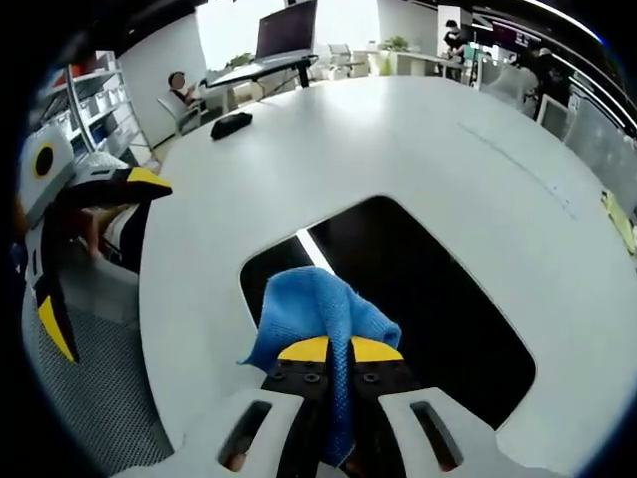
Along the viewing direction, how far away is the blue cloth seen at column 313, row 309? 12 cm
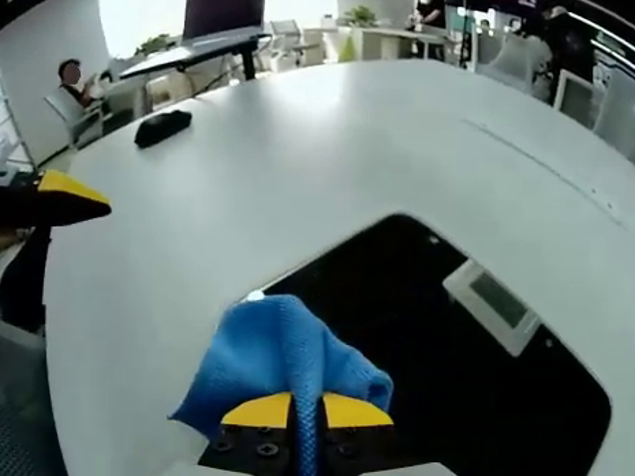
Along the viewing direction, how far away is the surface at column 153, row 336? 15 cm
